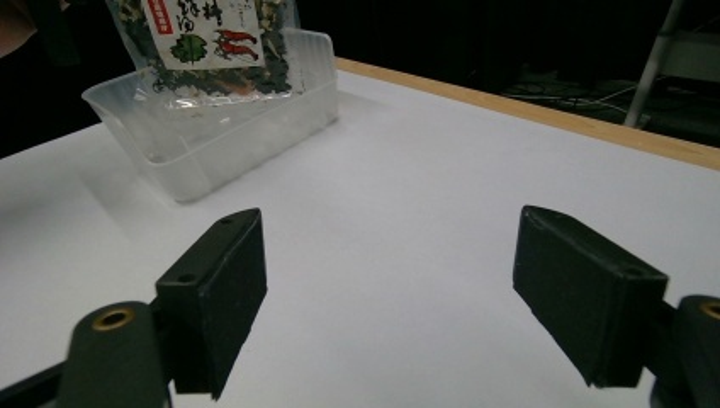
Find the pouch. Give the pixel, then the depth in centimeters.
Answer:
(208, 43), 35.7 centimeters

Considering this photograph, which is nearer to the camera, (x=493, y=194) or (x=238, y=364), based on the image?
(x=238, y=364)

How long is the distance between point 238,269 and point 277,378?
15.6cm

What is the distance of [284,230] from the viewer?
1.004 ft

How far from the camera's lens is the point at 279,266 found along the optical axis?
0.277 meters

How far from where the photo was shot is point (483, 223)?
282 mm

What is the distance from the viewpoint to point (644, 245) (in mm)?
246

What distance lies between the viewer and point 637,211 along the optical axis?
27.1 cm

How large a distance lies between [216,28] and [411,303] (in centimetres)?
30.8

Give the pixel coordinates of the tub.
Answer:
[211, 128]

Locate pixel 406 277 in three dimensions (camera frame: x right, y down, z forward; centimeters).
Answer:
(3.3, 5.0, 25.2)

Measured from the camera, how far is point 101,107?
0.324 metres

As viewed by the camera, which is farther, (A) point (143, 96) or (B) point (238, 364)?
(A) point (143, 96)

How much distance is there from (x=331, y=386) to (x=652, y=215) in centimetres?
25.5

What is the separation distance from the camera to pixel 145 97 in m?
0.392

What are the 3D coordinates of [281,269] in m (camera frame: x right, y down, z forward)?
(-0.057, 0.048, 0.274)

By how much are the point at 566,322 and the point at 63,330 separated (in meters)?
0.312

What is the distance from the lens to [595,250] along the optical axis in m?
0.074
